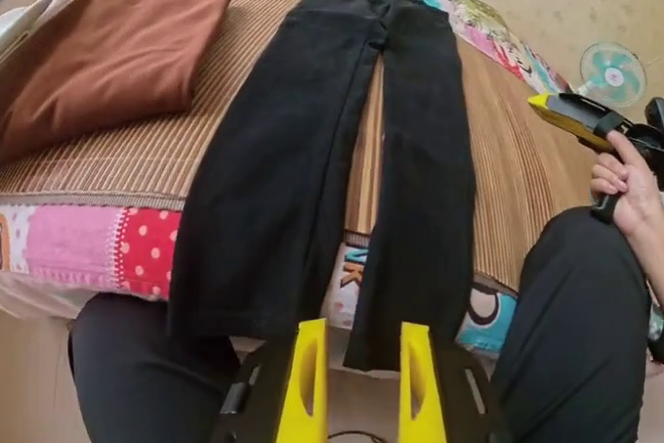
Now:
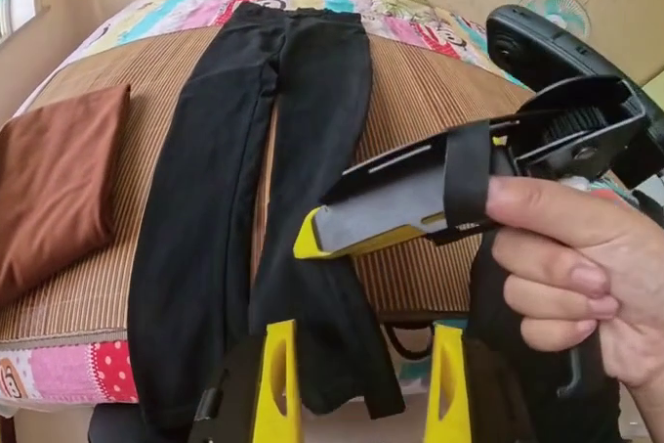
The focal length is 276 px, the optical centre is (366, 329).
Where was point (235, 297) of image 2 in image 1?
[332, 200]
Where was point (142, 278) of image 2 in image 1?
[222, 150]
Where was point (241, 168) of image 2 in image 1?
[348, 93]
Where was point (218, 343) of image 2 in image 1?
[301, 240]
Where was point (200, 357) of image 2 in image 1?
[273, 251]
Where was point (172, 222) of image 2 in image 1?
[269, 112]
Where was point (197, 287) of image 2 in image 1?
[289, 177]
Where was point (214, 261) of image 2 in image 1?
[313, 159]
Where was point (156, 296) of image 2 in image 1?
[235, 173]
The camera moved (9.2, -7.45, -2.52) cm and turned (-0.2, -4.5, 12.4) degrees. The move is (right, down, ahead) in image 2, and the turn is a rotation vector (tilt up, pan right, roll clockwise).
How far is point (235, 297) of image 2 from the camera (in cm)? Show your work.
In image 1: (332, 200)
Lens distortion: too large to triangulate
Estimated depth ~ 25.0 cm
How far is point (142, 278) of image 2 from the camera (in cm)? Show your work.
In image 1: (222, 150)
Lens distortion: too large to triangulate
Estimated depth ~ 22.7 cm
